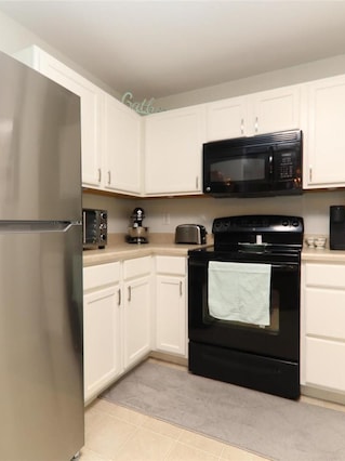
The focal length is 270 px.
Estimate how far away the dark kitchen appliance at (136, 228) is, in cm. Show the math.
Endpoints: (136, 207), (137, 244)
True span ≈ 35.0 cm
Span in pixels = √((137 - 136)² + (244 - 207)²) = 37 px
Distance from the camera = focal length · true span / span in pixels = 270 · 35.0 / 37 = 255.4 cm
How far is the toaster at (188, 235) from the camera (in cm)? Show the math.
Endpoints: (174, 233), (206, 234)
True span ≈ 28.4 cm
Span in pixels = √((206 - 174)² + (234 - 233)²) = 32 px
Distance from the camera = focal length · true span / span in pixels = 270 · 28.4 / 32 = 239.6 cm
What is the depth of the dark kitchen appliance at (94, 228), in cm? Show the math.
Endpoints: (94, 209), (94, 249)
True span ≈ 27.4 cm
Span in pixels = 249 - 209 = 40 px
Distance from the camera = focal length · true span / span in pixels = 270 · 27.4 / 40 = 184.9 cm
